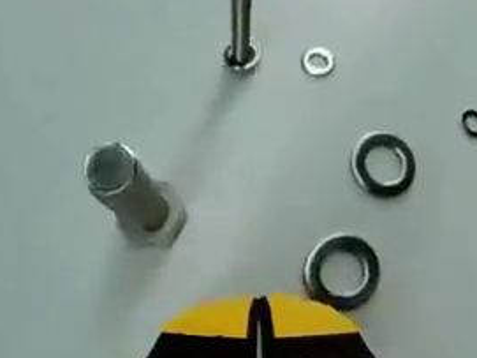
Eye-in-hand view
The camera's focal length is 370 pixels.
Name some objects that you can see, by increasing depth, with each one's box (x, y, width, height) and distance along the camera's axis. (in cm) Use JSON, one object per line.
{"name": "small black ring", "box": [303, 235, 77, 75], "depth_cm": 15.7}
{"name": "small black ring", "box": [352, 132, 63, 66], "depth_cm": 17.9}
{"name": "metal washer", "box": [301, 46, 33, 32], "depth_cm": 21.1}

